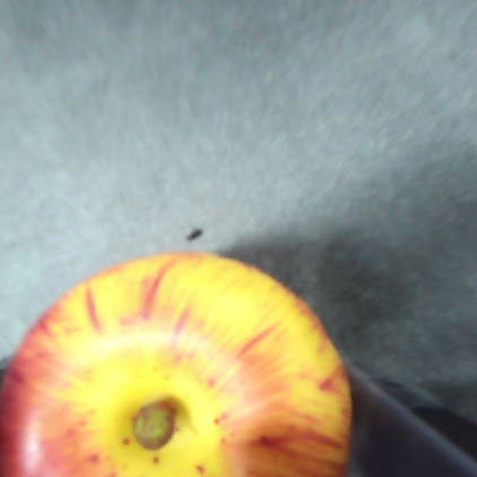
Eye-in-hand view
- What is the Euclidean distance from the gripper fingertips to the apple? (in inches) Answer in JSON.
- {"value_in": 2.0}
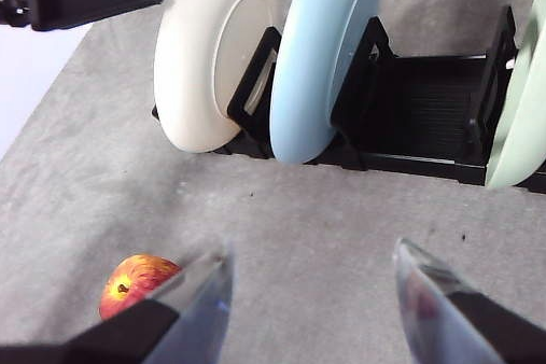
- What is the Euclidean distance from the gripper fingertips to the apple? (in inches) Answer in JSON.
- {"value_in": 12.8}
